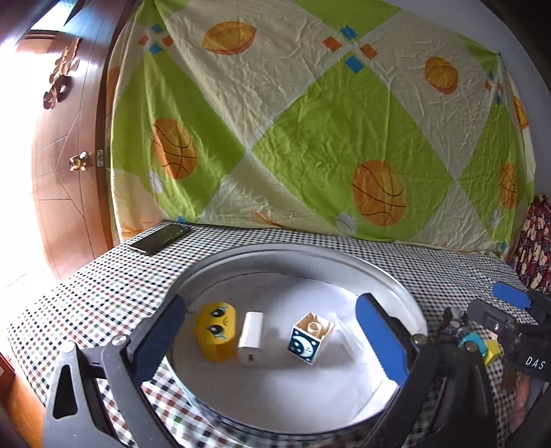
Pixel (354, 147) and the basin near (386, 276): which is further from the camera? Pixel (354, 147).
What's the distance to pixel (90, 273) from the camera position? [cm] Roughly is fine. ~28 cm.
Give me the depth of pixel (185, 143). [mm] ~451 mm.
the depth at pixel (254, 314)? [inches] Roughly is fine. ~8 in.
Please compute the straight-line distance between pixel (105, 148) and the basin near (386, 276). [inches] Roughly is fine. ~30 in.
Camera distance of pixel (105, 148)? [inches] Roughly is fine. ~18 in.
